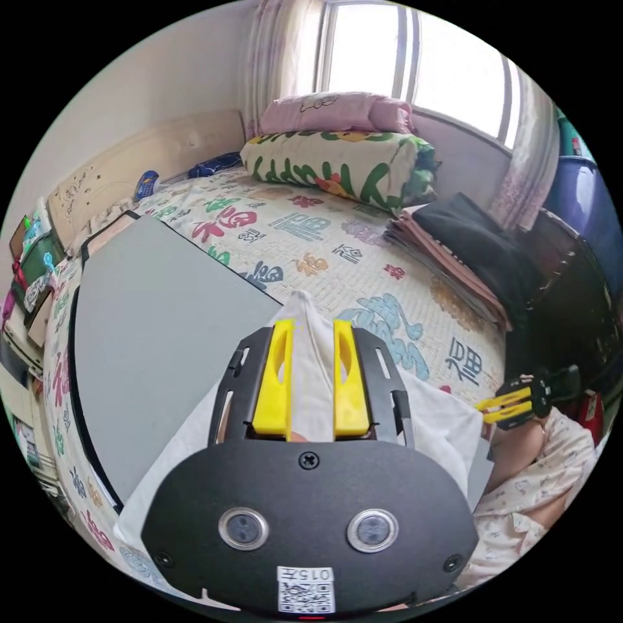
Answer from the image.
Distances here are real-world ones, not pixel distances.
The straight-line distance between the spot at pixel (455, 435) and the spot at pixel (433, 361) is 17 centimeters.
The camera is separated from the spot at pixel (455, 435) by 24 centimeters.
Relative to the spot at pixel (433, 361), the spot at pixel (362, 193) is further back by 40 centimeters.
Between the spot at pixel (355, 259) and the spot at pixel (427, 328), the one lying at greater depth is the spot at pixel (355, 259).
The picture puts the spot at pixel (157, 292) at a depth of 40 centimeters.
